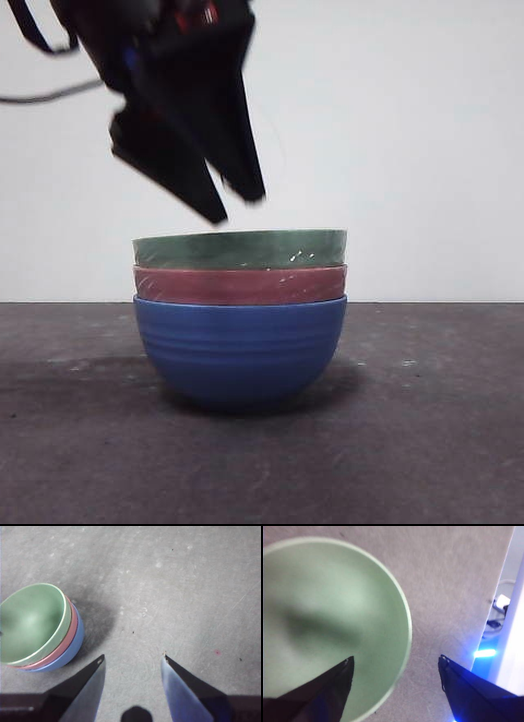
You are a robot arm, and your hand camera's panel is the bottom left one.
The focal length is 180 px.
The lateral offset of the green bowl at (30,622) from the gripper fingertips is 20.8 centimetres to the left.
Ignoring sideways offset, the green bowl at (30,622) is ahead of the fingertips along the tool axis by 23.6 centimetres.
